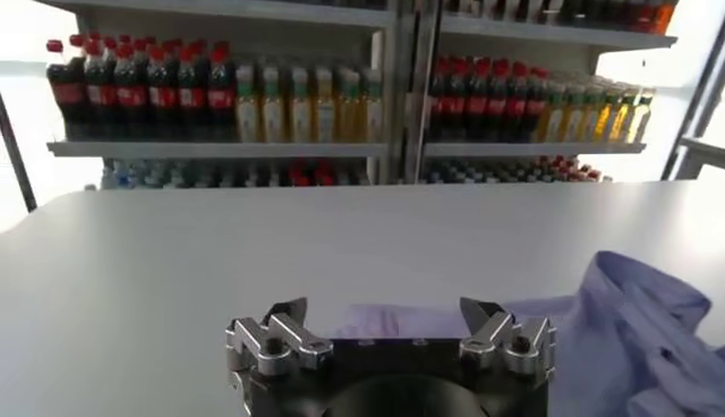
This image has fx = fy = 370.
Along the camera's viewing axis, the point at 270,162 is 129.4 cm out.
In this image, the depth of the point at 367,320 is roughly 32.1 cm.
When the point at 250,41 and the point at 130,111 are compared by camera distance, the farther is the point at 250,41.
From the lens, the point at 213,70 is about 97.6 cm away.
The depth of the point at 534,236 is 48.9 cm.
